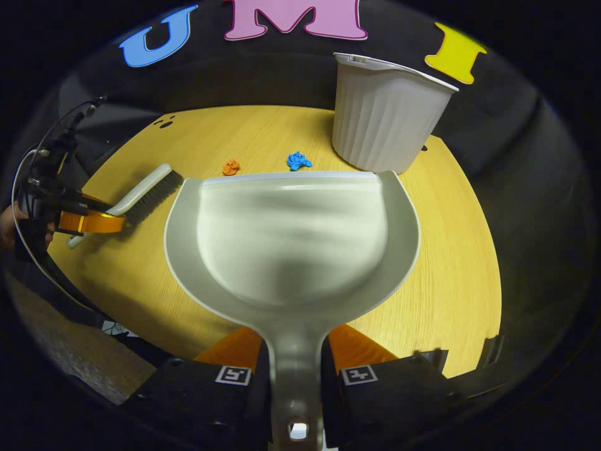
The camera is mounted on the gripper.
Question: Which sits in front relative to the camera, the point at (255, 354) or the point at (273, 311)? Format: JSON
Answer: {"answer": "point at (255, 354)"}

Question: What's the depth of the dustpan at pixel (294, 241) in this frame (millimetres)? A rough figure will do. Format: JSON
Answer: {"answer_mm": 175}

Question: What is the depth value of the point at (128, 205) (millimetres)? A rough figure will do. Format: JSON
Answer: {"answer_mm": 241}

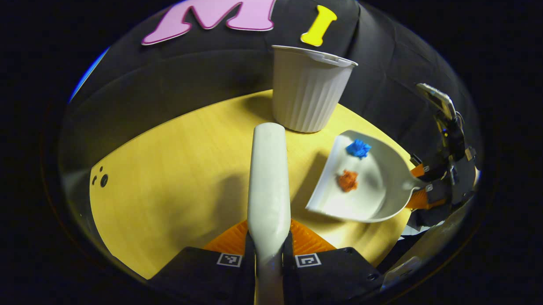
Question: Which sits in front relative to the camera, the point at (280, 141) or the pale grey broom at pixel (268, 179)? Format: JSON
Answer: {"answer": "pale grey broom at pixel (268, 179)"}

Question: What's the depth of the point at (325, 247) in this frame (millimetres)? A rough figure will do. Format: JSON
Answer: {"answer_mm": 76}

Question: What is the depth value of the point at (201, 166) (millimetres)? A rough figure will do. Format: JSON
Answer: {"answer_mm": 259}

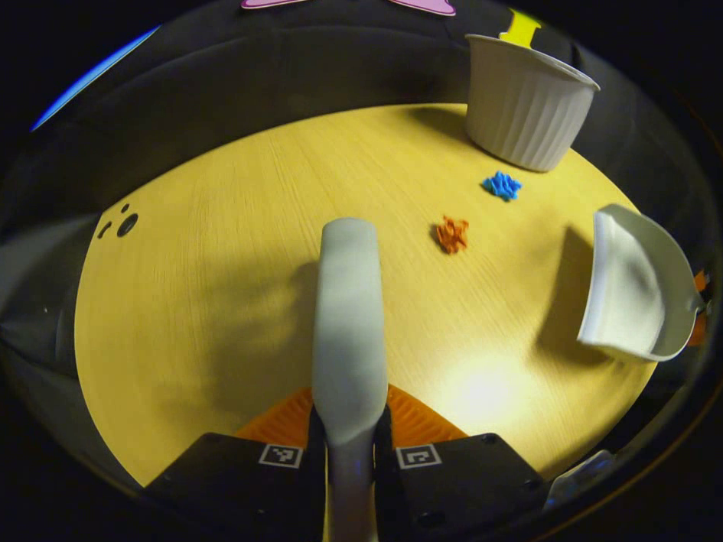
Question: Which sits in front relative to the camera, the point at (490, 238) or the point at (176, 430)? Format: JSON
Answer: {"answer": "point at (176, 430)"}

Question: What's the depth of the table at pixel (225, 248) in this frame (millimetres)? A rough figure will do. Format: JSON
Answer: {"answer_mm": 228}

Question: What is the depth value of the point at (401, 355) (millimetres)? A rough figure will do. Format: JSON
Answer: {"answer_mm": 180}

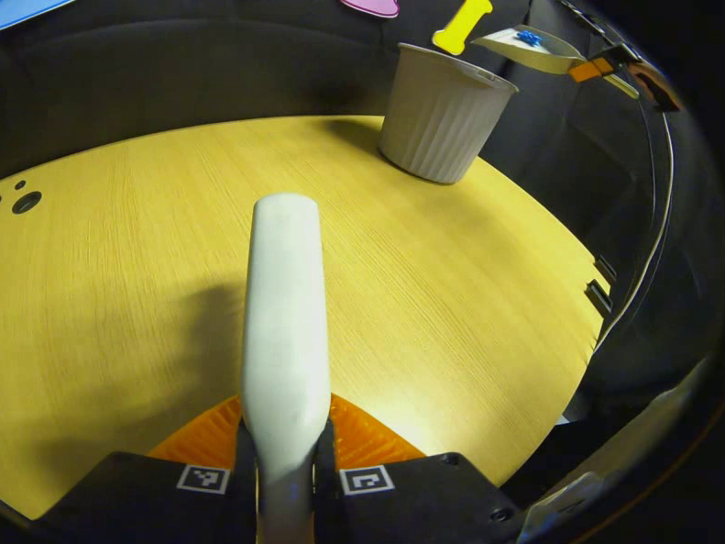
Question: Which sits in front relative to the camera, the counter at pixel (108, 294) or the broom at pixel (284, 322)? Format: JSON
Answer: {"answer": "broom"}

Question: What's the depth of the point at (177, 72) in this frame (millimetres)? A rough figure will do. Format: JSON
Answer: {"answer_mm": 262}

Question: What is the depth value of the point at (115, 265) (millimetres)? A rough figure will do. Format: JSON
Answer: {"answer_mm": 200}

